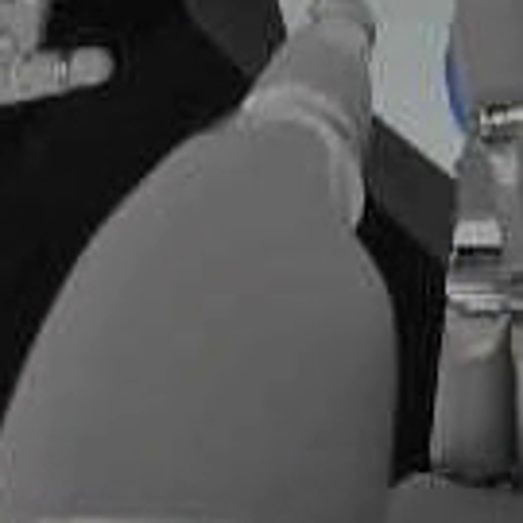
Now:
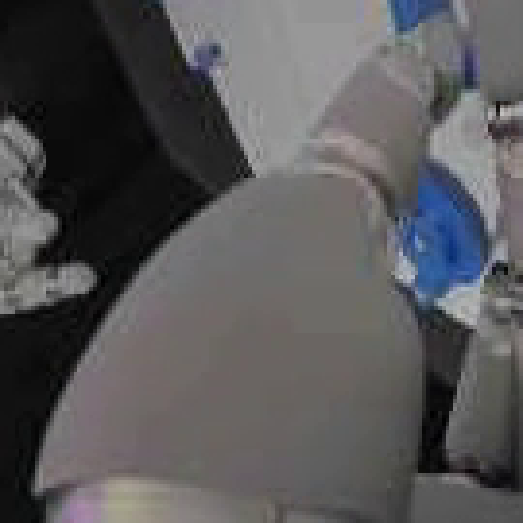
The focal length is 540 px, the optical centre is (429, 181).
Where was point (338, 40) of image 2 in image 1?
out of view
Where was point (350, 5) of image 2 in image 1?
out of view
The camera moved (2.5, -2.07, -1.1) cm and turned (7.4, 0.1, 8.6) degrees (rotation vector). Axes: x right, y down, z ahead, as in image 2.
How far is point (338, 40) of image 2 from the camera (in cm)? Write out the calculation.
In image 1: out of view, so can't triangulate
Depth by eye ≈ 23.8 cm
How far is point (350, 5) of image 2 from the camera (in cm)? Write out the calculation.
In image 1: out of view, so can't triangulate
Depth by eye ≈ 21.7 cm
